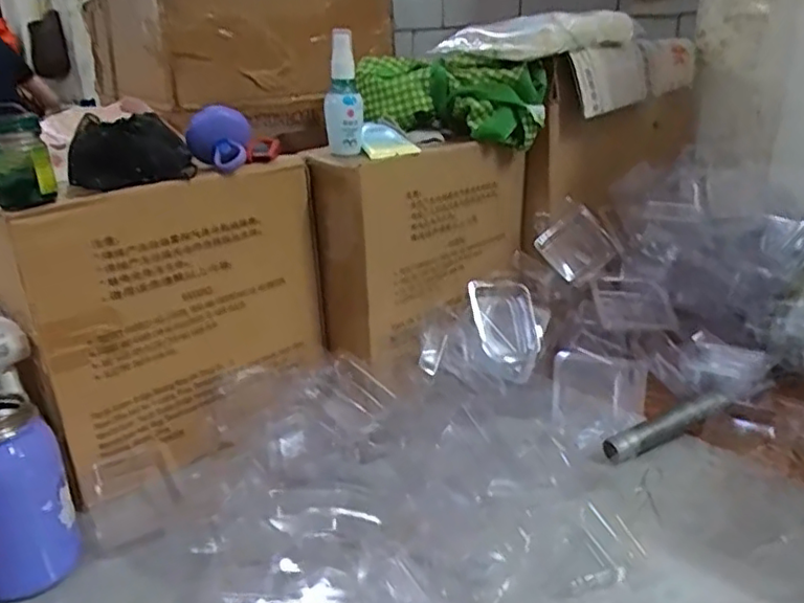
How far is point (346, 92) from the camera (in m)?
0.642
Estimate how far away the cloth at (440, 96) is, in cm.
75.6
